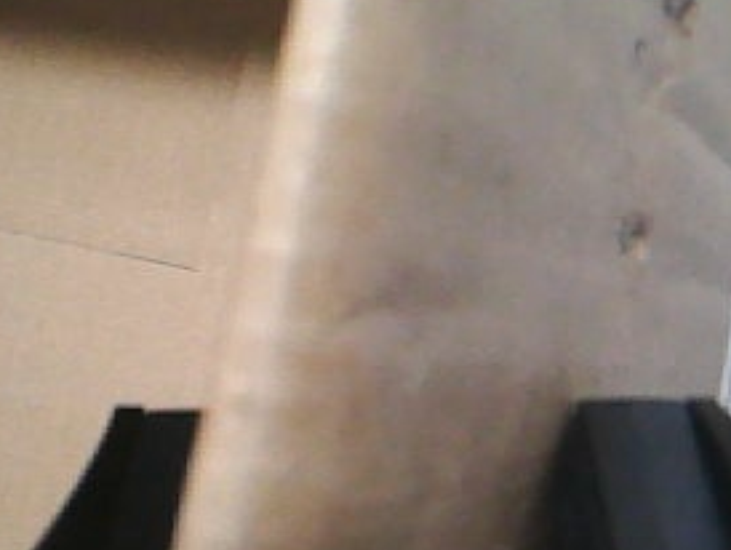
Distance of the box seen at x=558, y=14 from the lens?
about 100 millimetres
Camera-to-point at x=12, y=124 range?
about 366 millimetres
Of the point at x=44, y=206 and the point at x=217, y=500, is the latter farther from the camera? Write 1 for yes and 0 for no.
0
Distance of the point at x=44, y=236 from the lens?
about 365 millimetres
